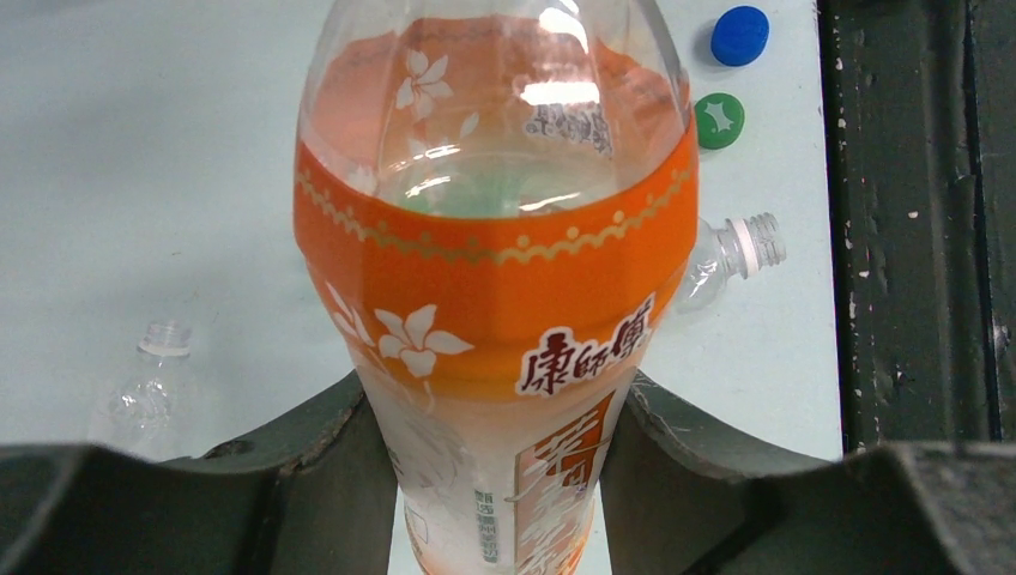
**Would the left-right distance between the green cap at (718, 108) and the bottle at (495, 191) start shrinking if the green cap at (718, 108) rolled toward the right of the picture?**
no

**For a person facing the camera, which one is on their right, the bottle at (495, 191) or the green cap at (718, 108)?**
the bottle

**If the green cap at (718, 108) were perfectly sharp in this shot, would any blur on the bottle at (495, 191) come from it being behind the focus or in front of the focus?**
in front of the focus

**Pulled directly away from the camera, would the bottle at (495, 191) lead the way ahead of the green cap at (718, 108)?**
no

